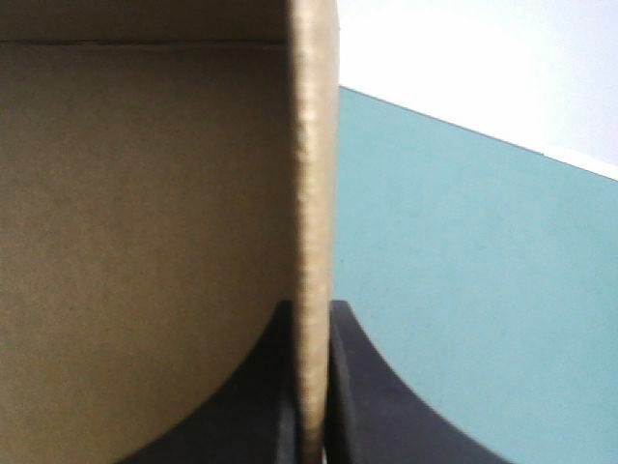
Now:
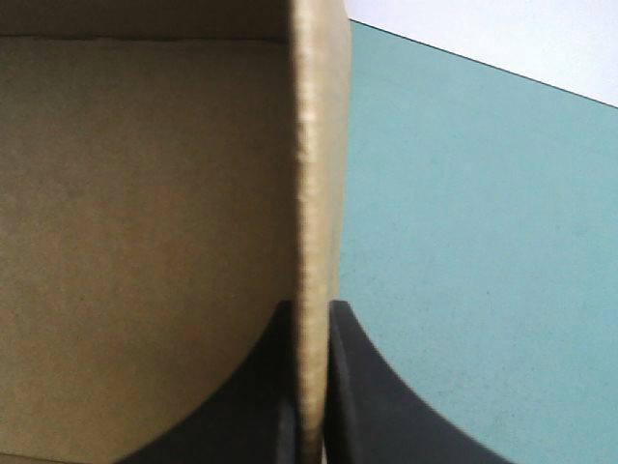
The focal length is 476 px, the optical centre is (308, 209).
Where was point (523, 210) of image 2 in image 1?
[366, 199]
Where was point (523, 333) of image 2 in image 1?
[362, 290]
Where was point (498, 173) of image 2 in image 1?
[348, 172]
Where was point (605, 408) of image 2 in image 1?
[423, 344]
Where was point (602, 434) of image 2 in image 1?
[420, 363]
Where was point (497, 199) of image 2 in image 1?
[346, 192]
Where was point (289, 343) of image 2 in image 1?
on the gripper
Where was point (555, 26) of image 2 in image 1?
[395, 63]
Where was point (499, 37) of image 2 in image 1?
[352, 71]
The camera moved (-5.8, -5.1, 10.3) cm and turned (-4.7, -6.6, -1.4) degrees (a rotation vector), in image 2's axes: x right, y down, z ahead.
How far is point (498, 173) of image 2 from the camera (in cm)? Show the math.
In image 1: (348, 172)
Lens distortion: small
With the camera's turn undone = (348, 172) rotated by (4.7, 6.6, 1.4) degrees = (406, 133)
Disparity in x = 406 - 498 = -92 px
Pixels from centre = 406 - 308 = 98 px
Depth = (focal length * move right - pixels from centre * move ahead) / disparity = (476 * (-5.8) - 98 * 10.3) / (-92) = (-2760.8 - 1009.4) / (-92) = -3770.2 / (-92) = 41.0 cm
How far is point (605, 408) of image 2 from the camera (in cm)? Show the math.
In image 1: (423, 344)
Lens distortion: small
With the camera's turn undone = (423, 344) rotated by (4.7, 6.6, 1.4) degrees = (477, 310)
Disparity in x = 477 - 605 = -128 px
Pixels from centre = 477 - 308 = 169 px
Depth = (focal length * move right - pixels from centre * move ahead) / disparity = (476 * (-5.8) - 169 * 10.3) / (-128) = (-2760.8 - 1740.7) / (-128) = -4501.5 / (-128) = 35.2 cm
